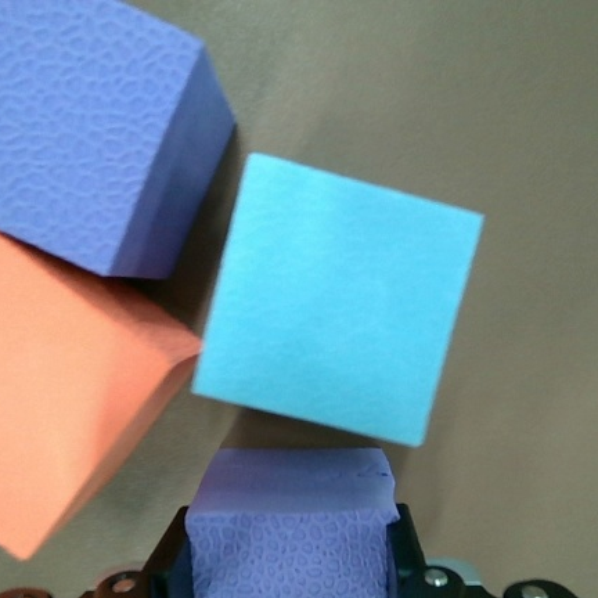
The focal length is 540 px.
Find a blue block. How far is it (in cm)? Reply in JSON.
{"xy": [342, 280], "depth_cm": 13.0}
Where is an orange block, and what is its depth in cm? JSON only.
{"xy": [31, 367], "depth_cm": 12.9}
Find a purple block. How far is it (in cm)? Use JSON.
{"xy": [68, 123], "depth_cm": 12.4}
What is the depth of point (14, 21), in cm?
12.1
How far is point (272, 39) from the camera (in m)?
0.181
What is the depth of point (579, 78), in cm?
18.7
